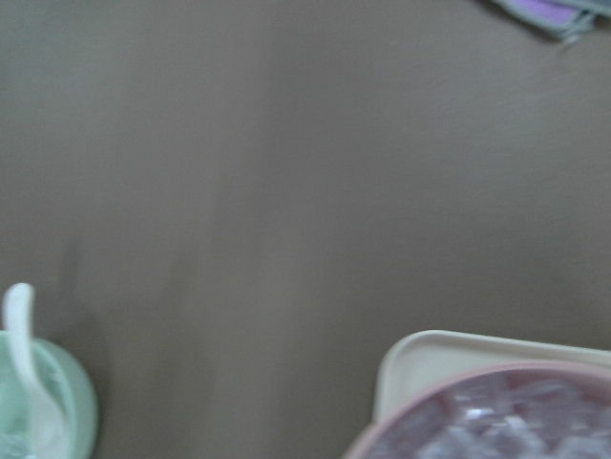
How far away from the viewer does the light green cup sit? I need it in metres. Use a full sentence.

The camera sees the light green cup at a depth of 0.321 metres.

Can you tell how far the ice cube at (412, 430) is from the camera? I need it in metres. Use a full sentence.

The image puts the ice cube at (412, 430) at a depth of 0.245 metres.

